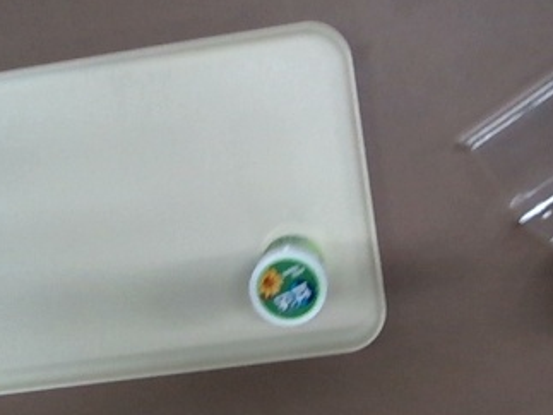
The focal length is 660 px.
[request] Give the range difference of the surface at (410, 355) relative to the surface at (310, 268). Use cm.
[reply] 9
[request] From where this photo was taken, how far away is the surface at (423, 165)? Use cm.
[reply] 53
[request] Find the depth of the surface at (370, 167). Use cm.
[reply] 54
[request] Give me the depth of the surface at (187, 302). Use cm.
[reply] 56
